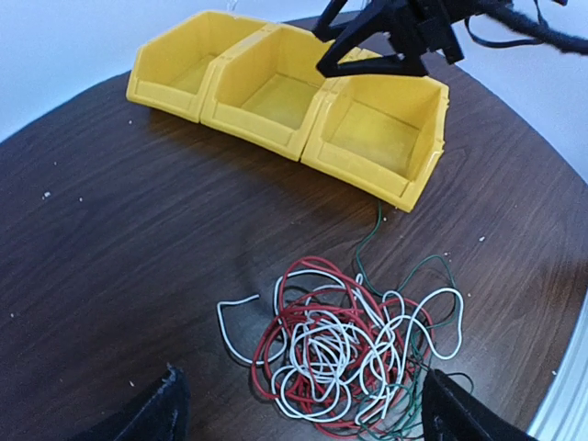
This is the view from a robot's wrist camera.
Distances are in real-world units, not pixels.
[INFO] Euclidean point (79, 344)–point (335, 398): 22.1 centimetres
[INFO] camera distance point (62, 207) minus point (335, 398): 5.5 centimetres
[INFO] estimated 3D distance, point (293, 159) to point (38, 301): 29.4 centimetres
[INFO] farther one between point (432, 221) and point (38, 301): point (432, 221)
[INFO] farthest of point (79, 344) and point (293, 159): point (293, 159)
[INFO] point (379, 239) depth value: 29.9 centimetres
